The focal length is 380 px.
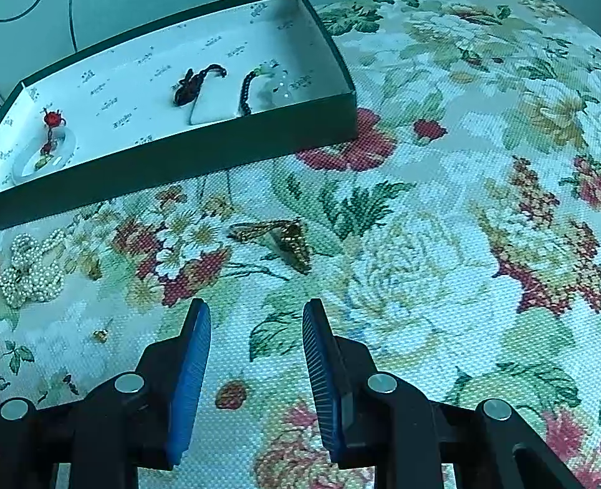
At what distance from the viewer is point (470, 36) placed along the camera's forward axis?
0.280 m

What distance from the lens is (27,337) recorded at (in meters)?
0.181

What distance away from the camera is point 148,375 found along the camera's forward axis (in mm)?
83

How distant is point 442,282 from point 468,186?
0.061 metres

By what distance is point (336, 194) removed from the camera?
20.5 cm

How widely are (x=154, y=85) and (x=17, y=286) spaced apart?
0.684 ft

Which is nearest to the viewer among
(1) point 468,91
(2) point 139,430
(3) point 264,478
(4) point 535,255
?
(2) point 139,430

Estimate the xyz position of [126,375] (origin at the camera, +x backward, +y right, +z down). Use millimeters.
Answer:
(-78, -39, 31)

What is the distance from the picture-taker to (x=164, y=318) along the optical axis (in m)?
0.178

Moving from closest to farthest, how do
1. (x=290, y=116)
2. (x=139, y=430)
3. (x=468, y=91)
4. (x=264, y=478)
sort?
(x=139, y=430) < (x=264, y=478) < (x=290, y=116) < (x=468, y=91)

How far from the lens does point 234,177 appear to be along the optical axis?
0.735 ft

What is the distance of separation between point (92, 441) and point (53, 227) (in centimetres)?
22.2

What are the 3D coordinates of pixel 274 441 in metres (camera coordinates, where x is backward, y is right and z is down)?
(-0.140, -0.008, 0.080)

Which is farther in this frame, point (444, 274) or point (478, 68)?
point (478, 68)

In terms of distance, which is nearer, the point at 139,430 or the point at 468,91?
the point at 139,430

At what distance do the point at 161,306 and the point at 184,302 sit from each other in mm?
12

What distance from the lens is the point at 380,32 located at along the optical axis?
0.976ft

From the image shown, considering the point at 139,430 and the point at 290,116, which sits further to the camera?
the point at 290,116

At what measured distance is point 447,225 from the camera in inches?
7.21

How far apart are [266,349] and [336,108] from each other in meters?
0.131

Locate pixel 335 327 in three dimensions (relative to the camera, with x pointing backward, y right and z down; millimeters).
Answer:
(-164, 15, 36)

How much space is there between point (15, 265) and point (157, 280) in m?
0.113

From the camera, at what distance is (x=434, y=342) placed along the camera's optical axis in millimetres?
153
